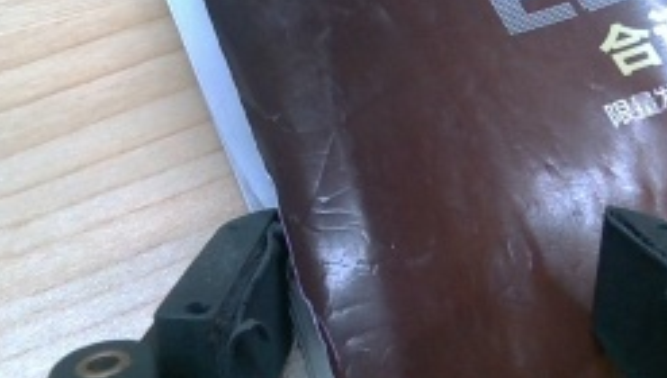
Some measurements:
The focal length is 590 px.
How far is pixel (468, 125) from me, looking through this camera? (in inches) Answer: Approximately 4.3 inches
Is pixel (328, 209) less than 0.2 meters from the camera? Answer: Yep
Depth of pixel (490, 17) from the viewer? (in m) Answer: Approximately 0.123 meters
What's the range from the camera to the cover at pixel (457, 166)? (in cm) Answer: Approximately 10.5 centimeters
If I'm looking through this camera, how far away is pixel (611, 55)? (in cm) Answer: Approximately 11.8 centimeters
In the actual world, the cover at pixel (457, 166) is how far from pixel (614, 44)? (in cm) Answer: Approximately 4.7 centimeters
